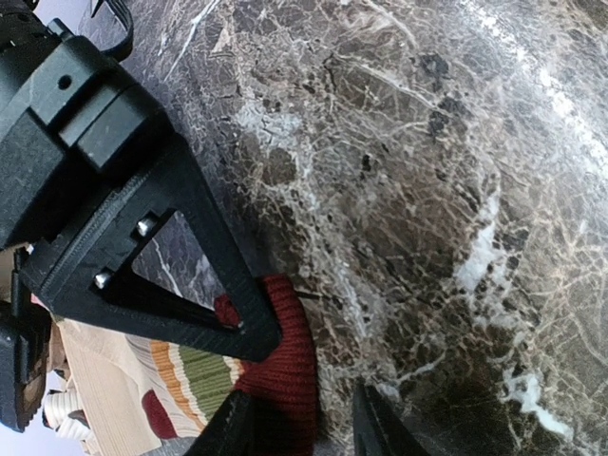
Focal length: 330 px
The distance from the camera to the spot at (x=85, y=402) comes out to 19.4 cm.
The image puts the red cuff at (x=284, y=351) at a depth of 11.3 cm.
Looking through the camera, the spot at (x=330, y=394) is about 11.2 cm away.
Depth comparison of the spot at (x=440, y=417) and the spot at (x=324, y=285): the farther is the spot at (x=324, y=285).
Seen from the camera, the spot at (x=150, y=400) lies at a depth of 19.9 cm.
